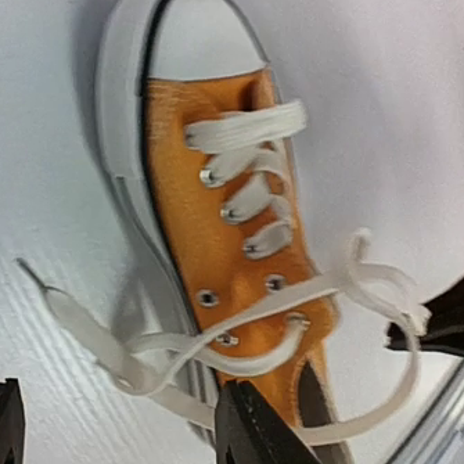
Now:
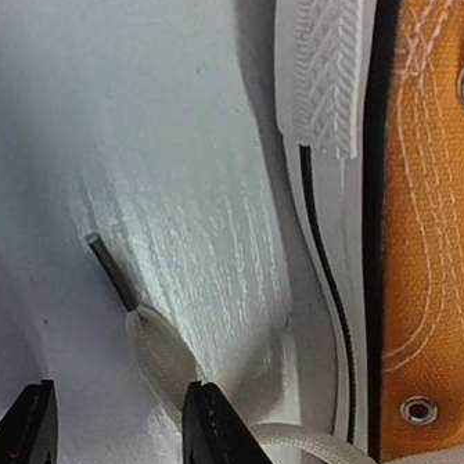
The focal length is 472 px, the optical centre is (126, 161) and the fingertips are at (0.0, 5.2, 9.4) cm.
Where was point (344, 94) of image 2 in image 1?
[130, 151]
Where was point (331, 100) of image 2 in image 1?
[125, 154]
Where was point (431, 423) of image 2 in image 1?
[216, 304]
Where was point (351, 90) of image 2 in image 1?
[133, 149]
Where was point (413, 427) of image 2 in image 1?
[207, 308]
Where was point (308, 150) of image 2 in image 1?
[122, 178]
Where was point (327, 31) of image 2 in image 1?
[120, 123]
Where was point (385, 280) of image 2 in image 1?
[169, 234]
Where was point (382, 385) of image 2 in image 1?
[188, 292]
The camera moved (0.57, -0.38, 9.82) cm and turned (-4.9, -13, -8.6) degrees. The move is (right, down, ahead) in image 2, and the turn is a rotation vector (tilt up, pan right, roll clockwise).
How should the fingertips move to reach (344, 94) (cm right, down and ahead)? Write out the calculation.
Match in image 1: (130, 151)
Lens distortion: too large to triangulate
Estimated depth ≈ 7.6 cm
Right of the camera ≈ 3.8 cm
Down from the camera ≈ -1.2 cm
From the fingertips = (right, down, depth) - fingertips = (3.8, -1.2, 7.6) - (0.0, 5.2, 9.4) = (3.8, -6.4, -1.8) cm
Between the fingers? no
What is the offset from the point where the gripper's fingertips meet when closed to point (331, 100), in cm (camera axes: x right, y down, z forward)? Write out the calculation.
Match in image 1: (125, 154)
Lens distortion: too large to triangulate
Estimated depth ≈ 7.9 cm
Right of the camera ≈ 3.7 cm
Down from the camera ≈ -1.1 cm
From the fingertips = (right, down, depth) - fingertips = (3.7, -1.1, 7.9) - (0.0, 5.2, 9.4) = (3.7, -6.3, -1.5) cm
Between the fingers? no
